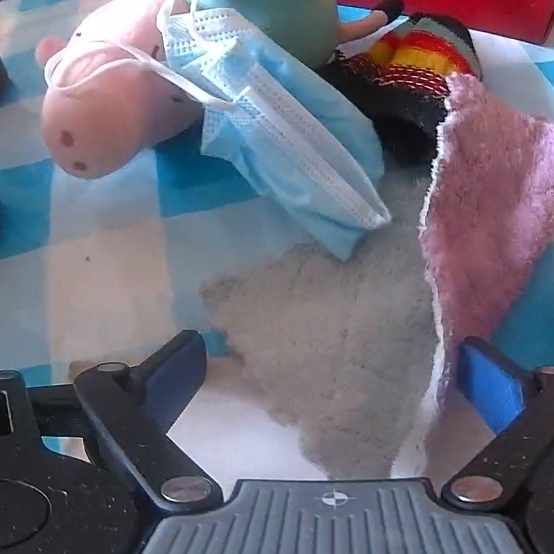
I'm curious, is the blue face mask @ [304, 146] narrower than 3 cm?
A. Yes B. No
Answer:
B. No
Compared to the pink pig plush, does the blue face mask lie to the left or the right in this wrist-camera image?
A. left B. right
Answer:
B. right
